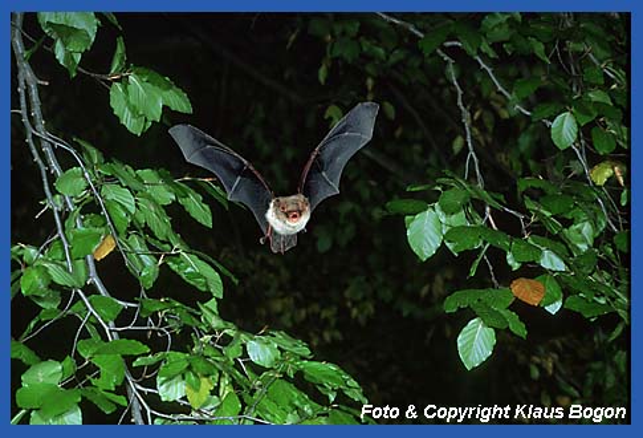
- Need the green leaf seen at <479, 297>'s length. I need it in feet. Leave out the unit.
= 0.2
